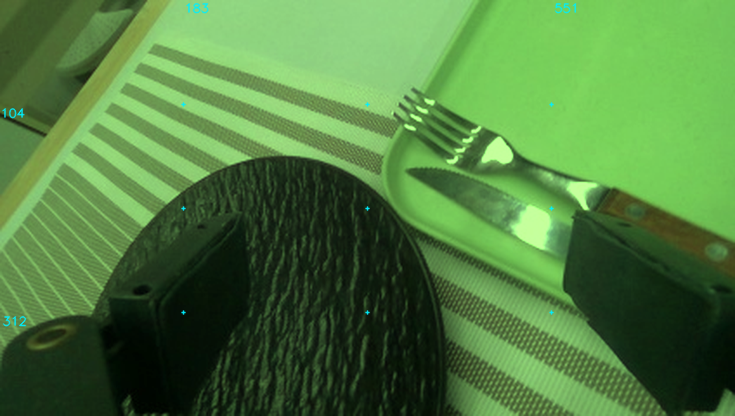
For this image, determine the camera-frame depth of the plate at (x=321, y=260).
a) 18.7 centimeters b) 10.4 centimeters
a
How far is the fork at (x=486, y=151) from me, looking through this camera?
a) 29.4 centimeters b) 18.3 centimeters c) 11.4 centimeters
b
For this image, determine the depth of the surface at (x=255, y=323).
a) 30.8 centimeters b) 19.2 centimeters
b
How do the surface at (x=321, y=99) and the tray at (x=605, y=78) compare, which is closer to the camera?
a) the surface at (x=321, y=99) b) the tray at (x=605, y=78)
b
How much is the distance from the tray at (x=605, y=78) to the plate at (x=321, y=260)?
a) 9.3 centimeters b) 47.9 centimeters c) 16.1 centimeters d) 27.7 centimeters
c
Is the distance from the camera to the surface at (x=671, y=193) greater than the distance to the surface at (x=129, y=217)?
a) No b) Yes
a
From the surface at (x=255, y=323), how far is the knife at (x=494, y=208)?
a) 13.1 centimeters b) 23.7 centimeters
a
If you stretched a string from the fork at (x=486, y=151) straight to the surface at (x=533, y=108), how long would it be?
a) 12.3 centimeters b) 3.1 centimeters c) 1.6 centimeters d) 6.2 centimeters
b
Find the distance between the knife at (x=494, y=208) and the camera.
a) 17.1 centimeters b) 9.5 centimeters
a
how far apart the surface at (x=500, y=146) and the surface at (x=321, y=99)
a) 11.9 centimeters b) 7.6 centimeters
a
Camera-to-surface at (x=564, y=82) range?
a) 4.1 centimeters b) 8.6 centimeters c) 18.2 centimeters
c
